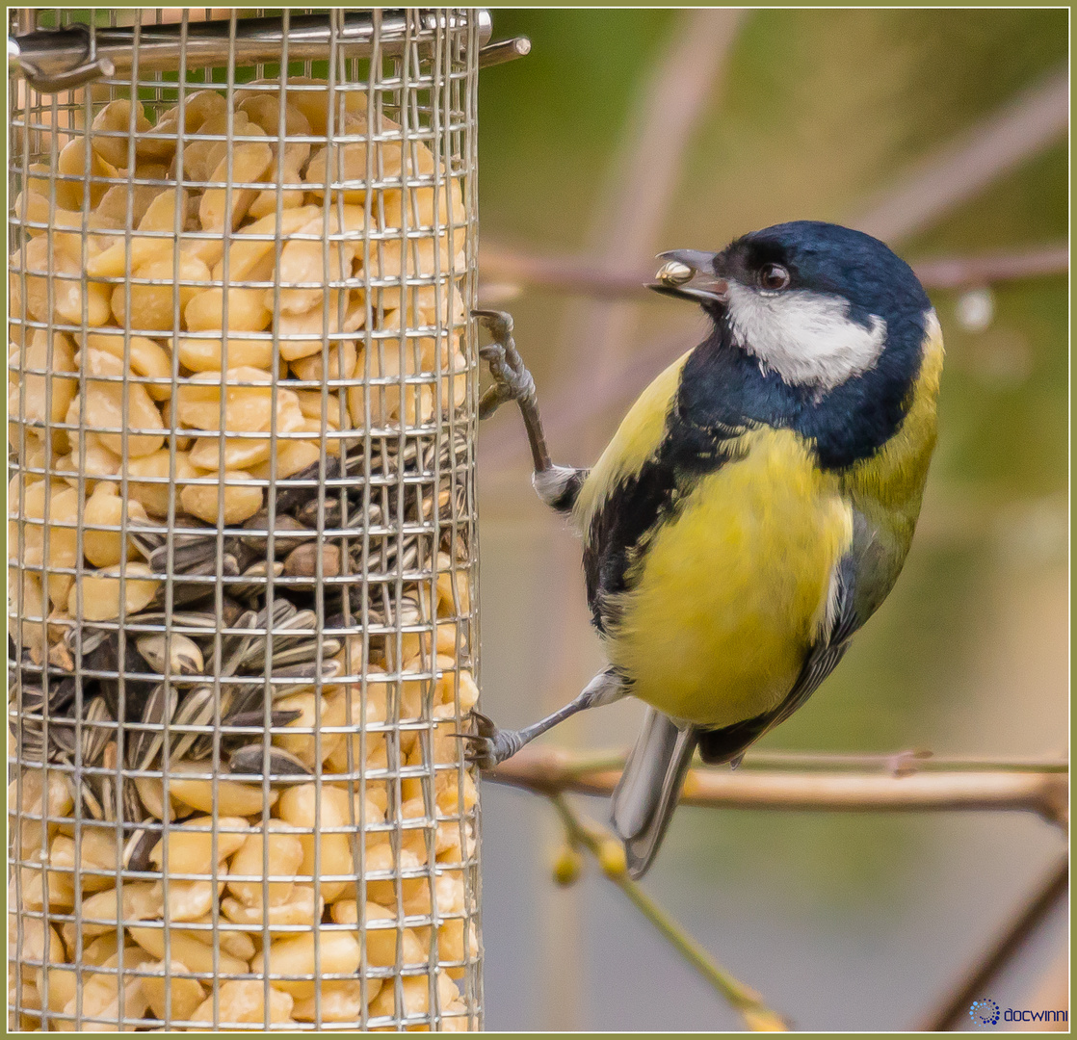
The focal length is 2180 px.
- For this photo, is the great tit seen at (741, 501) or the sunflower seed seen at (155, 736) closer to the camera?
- The sunflower seed is nearer the lens.
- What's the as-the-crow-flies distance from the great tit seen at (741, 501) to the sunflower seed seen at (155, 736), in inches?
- That's roughly 4 inches.
